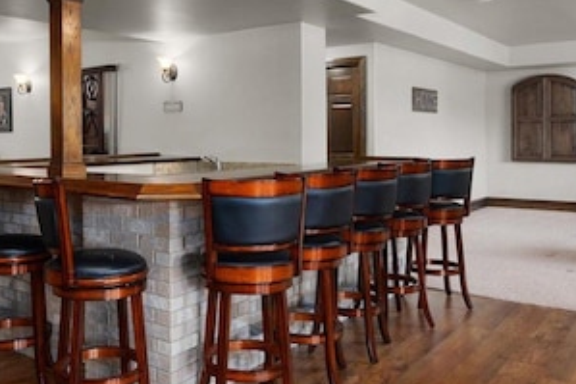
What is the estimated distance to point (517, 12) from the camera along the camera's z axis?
7.25 m

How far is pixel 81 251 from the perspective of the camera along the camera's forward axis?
8.54 feet

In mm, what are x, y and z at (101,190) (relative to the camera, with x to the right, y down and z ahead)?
(-816, -10, 2566)

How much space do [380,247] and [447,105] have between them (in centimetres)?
659

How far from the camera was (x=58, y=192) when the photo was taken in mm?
2319

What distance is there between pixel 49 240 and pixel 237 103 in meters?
4.13

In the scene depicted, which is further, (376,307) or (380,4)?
(380,4)

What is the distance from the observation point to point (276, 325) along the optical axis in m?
2.78

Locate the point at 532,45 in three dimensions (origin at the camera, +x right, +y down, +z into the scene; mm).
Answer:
(3739, -2308, 9763)

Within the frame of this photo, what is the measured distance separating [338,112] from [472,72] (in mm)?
3712

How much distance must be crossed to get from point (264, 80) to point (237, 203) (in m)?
4.08

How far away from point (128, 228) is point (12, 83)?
676cm

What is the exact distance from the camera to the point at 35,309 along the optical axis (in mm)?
2885

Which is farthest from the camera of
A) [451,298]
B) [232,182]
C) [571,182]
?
[571,182]

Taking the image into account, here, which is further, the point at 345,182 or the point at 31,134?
the point at 31,134

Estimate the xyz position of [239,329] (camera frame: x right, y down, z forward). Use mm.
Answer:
(-261, 686, 3177)

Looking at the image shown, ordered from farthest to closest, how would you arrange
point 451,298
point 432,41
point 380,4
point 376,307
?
point 432,41 → point 380,4 → point 451,298 → point 376,307

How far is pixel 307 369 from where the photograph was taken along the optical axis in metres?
3.36

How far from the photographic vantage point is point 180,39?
269 inches

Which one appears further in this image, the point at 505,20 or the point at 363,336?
the point at 505,20

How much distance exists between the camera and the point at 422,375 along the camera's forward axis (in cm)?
333

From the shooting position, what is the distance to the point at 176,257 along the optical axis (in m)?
2.75

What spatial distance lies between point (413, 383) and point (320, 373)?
0.46m
